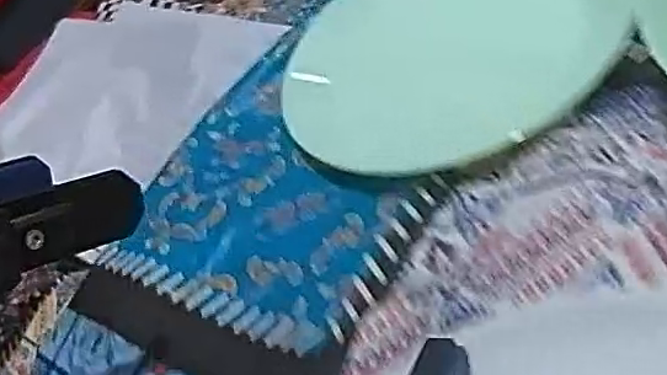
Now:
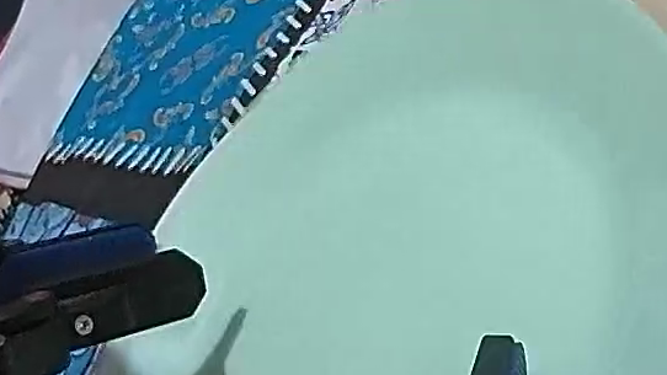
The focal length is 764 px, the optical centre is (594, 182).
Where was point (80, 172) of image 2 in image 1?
[151, 305]
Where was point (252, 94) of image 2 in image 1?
[382, 281]
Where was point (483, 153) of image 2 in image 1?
out of view
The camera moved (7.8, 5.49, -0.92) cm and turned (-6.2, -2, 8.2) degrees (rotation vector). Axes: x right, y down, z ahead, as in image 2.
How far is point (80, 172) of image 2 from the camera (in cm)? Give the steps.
Match in image 1: (151, 305)
Lens distortion: too large to triangulate
Estimated depth ≈ 33.3 cm
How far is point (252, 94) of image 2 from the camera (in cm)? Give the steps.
Match in image 1: (382, 281)
Lens distortion: too large to triangulate
Estimated depth ≈ 30.2 cm
